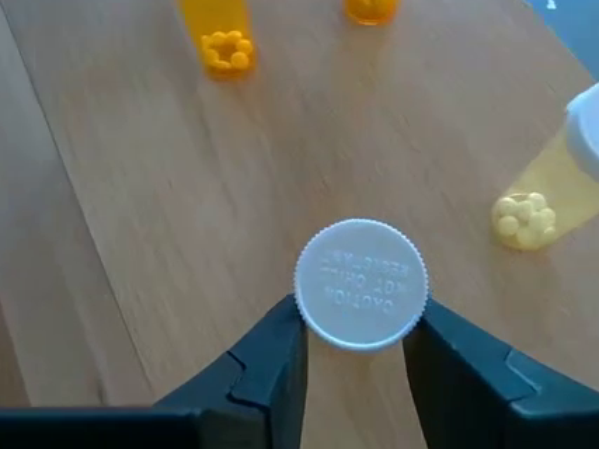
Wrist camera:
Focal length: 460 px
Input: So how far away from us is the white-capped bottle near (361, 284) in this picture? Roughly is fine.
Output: About 90 mm.
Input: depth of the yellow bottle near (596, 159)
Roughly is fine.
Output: Looks like 95 mm.
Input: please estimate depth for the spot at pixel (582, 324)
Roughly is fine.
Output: Roughly 141 mm.
